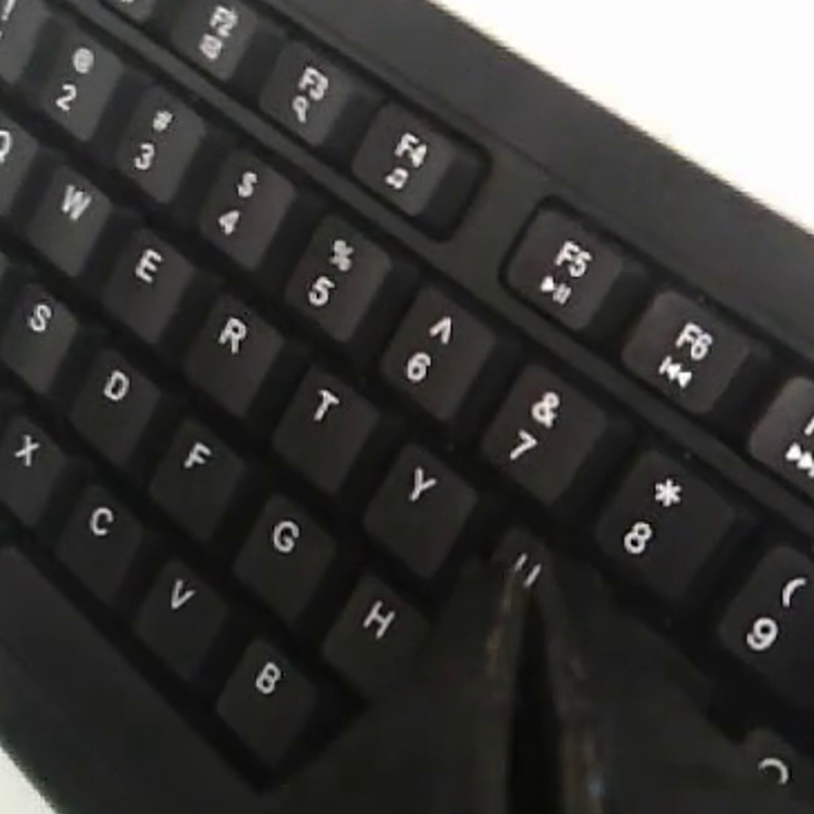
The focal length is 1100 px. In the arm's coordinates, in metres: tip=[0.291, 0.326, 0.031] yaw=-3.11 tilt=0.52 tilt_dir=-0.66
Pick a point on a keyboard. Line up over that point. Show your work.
Keyboard: pixel (241, 304)
Spot straight below the gripper: (595, 653)
Error right in the picture ≈ -0.058 m
Error up in the picture ≈ 0.045 m
Picture right, in the arm's axes = (cos(yaw), sin(yaw)) = (cos(-3.11), sin(-3.11)) = (-1.000, -0.032)
Picture up, in the arm's axes = (-sin(yaw), cos(yaw)) = (0.032, -1.000)
Move = error right × picture right + error up × picture up = -0.058 × (-1.000, -0.032) + 0.045 × (0.032, -1.000) = (0.059, -0.043) m
New position = tip + move = (0.291, 0.326) + (0.059, -0.043) = (0.350, 0.283) m
Distance to move = √(0.059² + (-0.043)²) = 0.073 m
Lined up already (within 0.02 m)? 0.073 ≥ 0.02, so no
